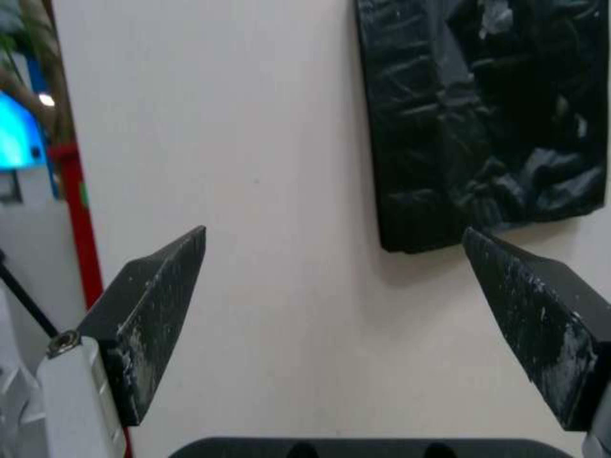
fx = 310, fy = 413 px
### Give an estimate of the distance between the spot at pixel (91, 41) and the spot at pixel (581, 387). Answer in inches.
about 23.4 inches

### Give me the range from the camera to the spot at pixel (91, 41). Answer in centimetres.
about 45.7 centimetres

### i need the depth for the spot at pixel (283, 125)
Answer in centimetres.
about 44.8 centimetres

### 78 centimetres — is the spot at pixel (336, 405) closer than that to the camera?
yep

